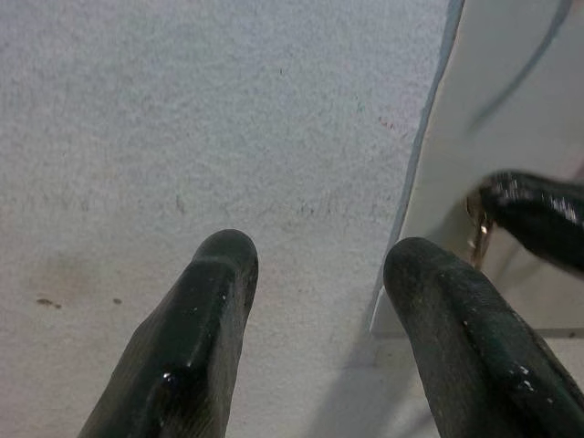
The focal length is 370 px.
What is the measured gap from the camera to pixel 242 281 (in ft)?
0.28

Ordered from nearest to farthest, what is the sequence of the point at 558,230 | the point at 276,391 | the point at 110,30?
the point at 110,30, the point at 558,230, the point at 276,391

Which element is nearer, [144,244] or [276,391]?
[144,244]

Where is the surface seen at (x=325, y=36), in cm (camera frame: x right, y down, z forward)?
(1.0, -6.3, 12.6)

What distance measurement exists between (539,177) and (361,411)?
15.8 centimetres

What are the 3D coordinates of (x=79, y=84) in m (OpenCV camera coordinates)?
(-0.070, -0.044, 0.118)

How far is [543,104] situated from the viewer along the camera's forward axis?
148 mm

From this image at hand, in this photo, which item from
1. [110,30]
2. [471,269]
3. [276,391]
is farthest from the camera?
[276,391]

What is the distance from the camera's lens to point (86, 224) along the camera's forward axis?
5.45 inches

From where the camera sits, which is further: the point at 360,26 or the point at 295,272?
the point at 295,272

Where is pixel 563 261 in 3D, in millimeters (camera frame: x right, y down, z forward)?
(102, 16, 142)

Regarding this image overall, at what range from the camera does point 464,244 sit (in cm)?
17.3

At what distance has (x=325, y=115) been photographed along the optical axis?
0.450 ft

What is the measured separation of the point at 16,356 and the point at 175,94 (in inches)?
5.19

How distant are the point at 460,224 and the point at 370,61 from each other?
0.273 ft

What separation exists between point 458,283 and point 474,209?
105 millimetres

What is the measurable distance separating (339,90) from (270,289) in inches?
3.50

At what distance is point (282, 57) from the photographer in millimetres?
126

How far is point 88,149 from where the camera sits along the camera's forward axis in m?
0.13

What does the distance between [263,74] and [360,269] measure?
9.5 centimetres

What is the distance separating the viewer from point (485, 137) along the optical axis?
0.493ft

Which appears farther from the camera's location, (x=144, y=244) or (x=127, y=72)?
(x=144, y=244)

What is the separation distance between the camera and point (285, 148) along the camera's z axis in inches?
5.51
